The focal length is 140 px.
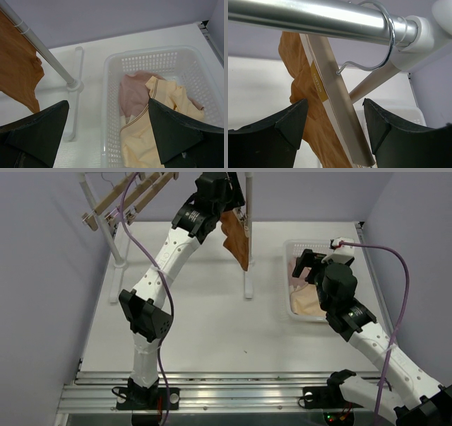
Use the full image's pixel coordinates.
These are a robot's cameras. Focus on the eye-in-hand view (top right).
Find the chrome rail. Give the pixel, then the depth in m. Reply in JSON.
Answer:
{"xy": [315, 15], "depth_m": 0.065}

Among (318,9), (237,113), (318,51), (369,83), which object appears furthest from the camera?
(237,113)

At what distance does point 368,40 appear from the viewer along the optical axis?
8.3 cm

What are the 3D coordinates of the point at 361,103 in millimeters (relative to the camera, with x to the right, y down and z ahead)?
(86, 74, 584)

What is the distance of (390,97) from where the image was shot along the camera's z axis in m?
0.66

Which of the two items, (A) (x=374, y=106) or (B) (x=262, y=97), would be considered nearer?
(A) (x=374, y=106)

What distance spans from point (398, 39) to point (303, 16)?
0.06 m

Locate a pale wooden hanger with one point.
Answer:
[339, 130]

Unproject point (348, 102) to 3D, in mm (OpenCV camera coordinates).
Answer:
(7, 15, 126)

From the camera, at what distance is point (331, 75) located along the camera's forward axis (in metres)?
0.13

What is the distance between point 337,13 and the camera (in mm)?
68

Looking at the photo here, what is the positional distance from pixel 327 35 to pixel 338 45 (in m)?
0.42

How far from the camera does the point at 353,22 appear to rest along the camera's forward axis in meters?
0.07

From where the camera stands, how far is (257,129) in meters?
0.07

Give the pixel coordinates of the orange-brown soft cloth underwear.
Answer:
[320,142]

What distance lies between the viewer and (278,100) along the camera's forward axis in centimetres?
46.8

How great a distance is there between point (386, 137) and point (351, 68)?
1.838 feet

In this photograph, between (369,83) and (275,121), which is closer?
(275,121)

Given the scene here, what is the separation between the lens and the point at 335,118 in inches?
5.30

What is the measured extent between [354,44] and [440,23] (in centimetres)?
41.4
